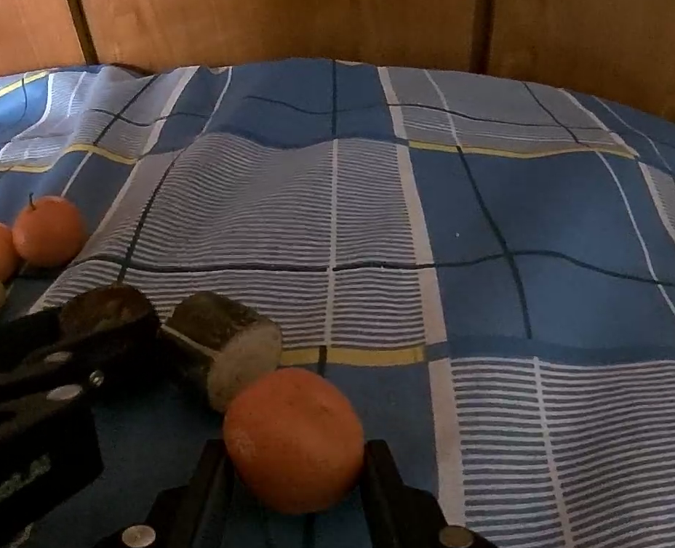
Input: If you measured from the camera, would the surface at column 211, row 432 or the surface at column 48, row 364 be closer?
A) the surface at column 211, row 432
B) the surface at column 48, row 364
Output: B) the surface at column 48, row 364
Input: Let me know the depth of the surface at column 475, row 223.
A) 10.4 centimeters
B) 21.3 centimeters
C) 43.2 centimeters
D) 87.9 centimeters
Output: B) 21.3 centimeters
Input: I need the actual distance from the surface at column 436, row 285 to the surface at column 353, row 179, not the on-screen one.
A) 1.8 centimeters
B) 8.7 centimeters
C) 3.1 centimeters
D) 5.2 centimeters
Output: B) 8.7 centimeters
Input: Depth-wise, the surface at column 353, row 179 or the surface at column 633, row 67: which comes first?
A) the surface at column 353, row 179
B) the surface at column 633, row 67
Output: A) the surface at column 353, row 179
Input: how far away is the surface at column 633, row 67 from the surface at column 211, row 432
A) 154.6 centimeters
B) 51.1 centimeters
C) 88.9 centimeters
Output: B) 51.1 centimeters
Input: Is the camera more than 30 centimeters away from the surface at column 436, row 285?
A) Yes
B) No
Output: B) No
